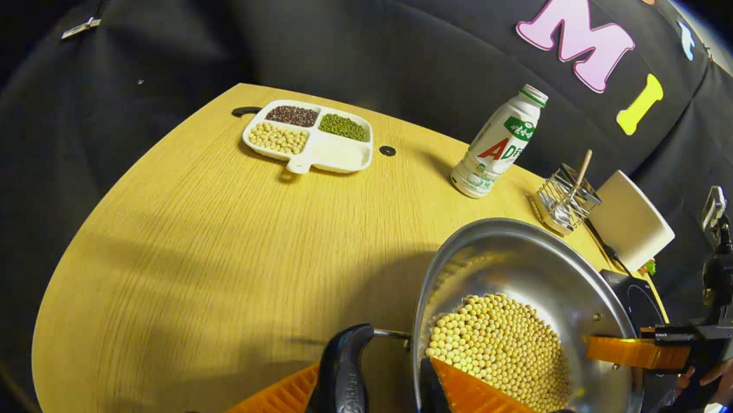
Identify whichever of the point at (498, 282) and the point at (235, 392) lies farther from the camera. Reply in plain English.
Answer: The point at (498, 282) is the more distant one.
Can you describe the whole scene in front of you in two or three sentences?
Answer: A light wooden table with a curved edge stands against a dark backdrop decorated with colourful letters. On it are a metal pan holding yellow beans, a white divided dish with different beans, a white and green bottle, and a small wire basket holding utensils. Orange gripper fingers are visible near the pan.
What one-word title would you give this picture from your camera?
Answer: Beans
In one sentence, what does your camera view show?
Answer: A metal pan of dried yellow beans sits on a wooden table near orange gripper fingers, with a divided white dish of beans and a white bottle farther back.
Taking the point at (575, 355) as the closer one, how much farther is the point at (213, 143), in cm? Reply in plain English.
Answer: It's 10.0 cm farther away.
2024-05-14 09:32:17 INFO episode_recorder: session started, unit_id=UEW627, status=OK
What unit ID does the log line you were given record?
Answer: UEW627
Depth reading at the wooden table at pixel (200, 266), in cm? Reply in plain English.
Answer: I'd estimate 17.4 cm.
